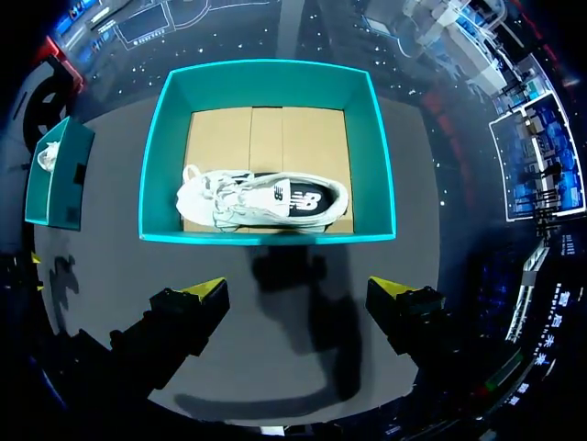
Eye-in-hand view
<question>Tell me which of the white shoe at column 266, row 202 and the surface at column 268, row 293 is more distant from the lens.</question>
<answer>the surface at column 268, row 293</answer>
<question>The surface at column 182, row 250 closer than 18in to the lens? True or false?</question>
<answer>true</answer>
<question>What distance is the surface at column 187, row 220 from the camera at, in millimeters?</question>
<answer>344mm</answer>
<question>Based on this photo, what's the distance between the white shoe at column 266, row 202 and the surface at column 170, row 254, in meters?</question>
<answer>0.252m</answer>
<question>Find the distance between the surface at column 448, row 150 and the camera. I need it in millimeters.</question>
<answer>470mm</answer>
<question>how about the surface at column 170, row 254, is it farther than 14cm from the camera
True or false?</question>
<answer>true</answer>
